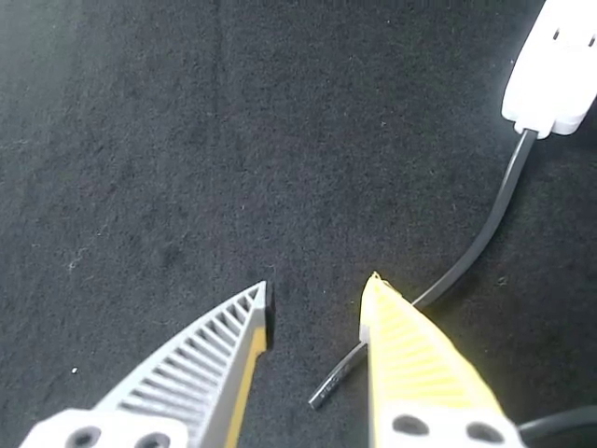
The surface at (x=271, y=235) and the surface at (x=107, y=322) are 3.5 in apart.
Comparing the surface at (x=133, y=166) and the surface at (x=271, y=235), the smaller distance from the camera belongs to the surface at (x=271, y=235).
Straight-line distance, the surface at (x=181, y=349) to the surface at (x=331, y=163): 4.8 in.
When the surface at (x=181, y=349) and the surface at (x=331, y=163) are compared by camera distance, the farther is the surface at (x=331, y=163).
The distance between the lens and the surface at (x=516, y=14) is 7.8 in.
